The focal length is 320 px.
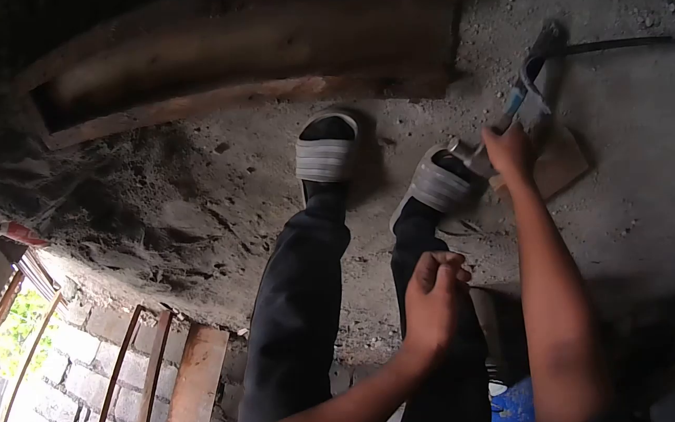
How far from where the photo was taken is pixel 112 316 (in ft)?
4.797

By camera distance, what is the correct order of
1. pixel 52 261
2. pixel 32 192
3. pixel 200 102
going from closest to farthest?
1. pixel 200 102
2. pixel 32 192
3. pixel 52 261

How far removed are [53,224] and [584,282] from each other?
4.195ft

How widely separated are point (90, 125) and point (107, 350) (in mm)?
1433

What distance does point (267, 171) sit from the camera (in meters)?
0.718

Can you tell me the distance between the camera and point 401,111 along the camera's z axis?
1.934ft

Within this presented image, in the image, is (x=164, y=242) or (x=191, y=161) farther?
(x=164, y=242)

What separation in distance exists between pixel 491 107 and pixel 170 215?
836mm

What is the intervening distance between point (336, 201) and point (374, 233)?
0.834 feet

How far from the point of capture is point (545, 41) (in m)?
0.402

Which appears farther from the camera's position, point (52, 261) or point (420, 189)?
point (52, 261)

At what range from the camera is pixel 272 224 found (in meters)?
0.838

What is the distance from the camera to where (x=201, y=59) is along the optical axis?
0.473m

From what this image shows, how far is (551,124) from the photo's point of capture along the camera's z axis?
0.526 metres

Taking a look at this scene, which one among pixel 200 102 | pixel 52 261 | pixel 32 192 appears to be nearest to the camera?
pixel 200 102

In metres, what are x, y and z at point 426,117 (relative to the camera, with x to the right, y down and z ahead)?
(0.173, -0.181, 0.589)

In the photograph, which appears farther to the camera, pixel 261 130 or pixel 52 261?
pixel 52 261

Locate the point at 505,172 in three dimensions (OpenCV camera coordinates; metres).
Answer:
(0.236, -0.055, 0.406)

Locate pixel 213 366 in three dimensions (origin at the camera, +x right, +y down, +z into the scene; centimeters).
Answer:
(-55.4, 70.2, 124.9)

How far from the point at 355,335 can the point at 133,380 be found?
3.897 ft

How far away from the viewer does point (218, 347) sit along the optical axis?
4.323 ft

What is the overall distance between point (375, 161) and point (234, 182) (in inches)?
13.38

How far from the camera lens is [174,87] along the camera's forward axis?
0.505m
